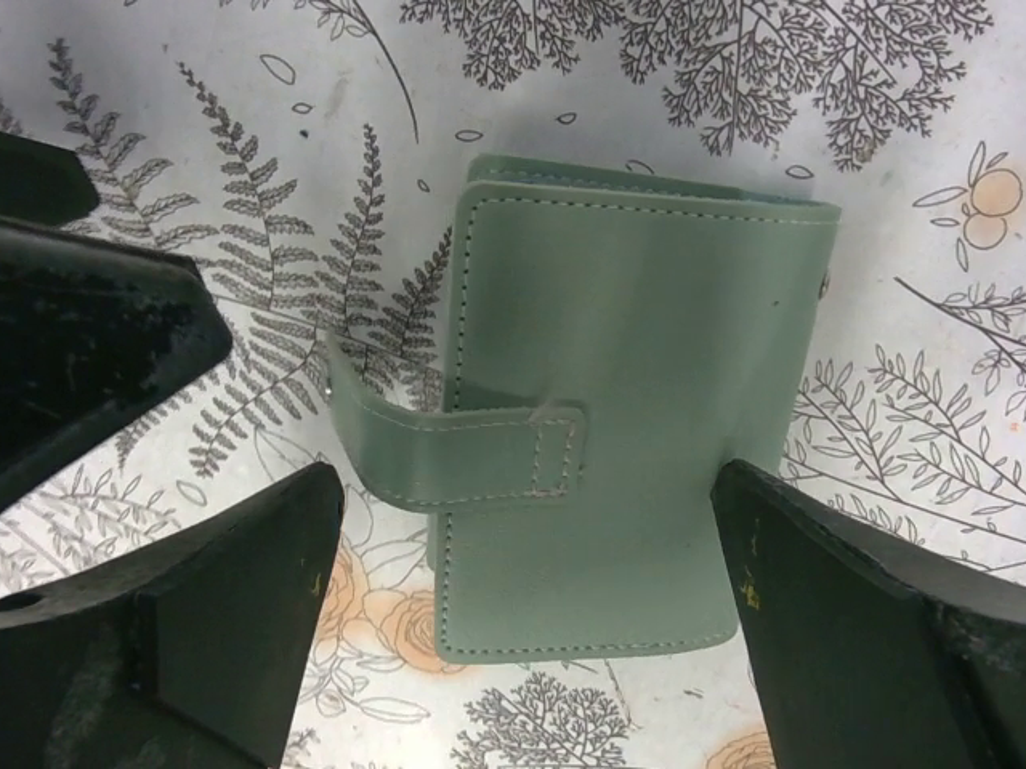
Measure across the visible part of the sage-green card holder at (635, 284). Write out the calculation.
Physical span: about 11.2 cm
Opposite edges: (518, 660), (601, 170)
Span in the image = sqrt((601 - 518)^2 + (660 - 170)^2) = 497 px
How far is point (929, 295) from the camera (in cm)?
15.1
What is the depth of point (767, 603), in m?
0.119
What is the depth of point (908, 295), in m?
0.151
